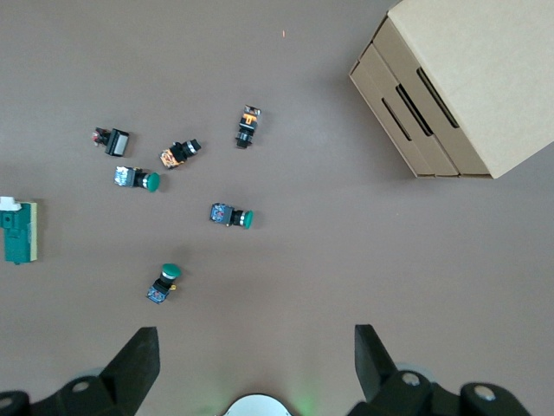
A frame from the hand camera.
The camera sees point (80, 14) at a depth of 64.2 centimetres.
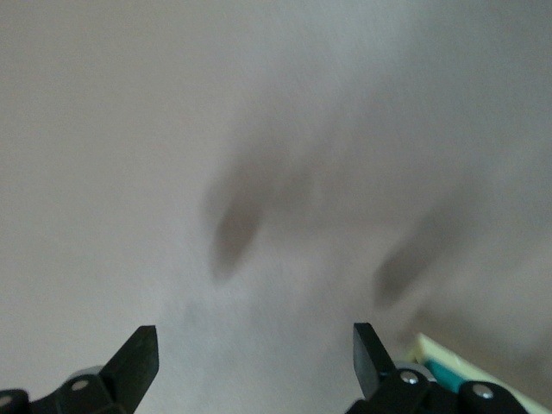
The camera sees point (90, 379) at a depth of 10.6 centimetres.
